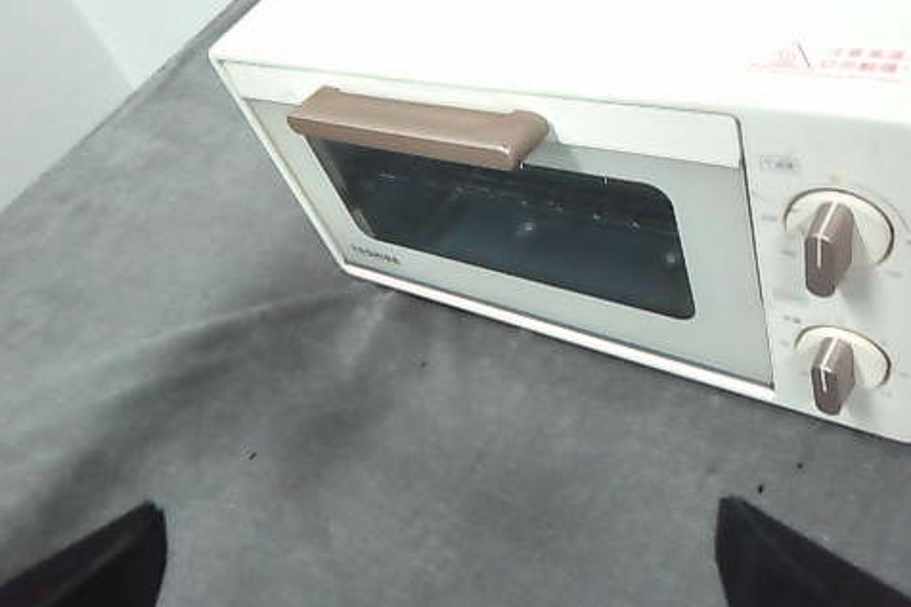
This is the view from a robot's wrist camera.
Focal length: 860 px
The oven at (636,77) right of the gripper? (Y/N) Y
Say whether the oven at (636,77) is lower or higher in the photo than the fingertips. higher
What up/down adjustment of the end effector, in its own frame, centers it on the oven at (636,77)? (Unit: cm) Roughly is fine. up by 4 cm
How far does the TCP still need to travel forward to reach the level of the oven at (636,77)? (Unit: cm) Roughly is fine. about 23 cm
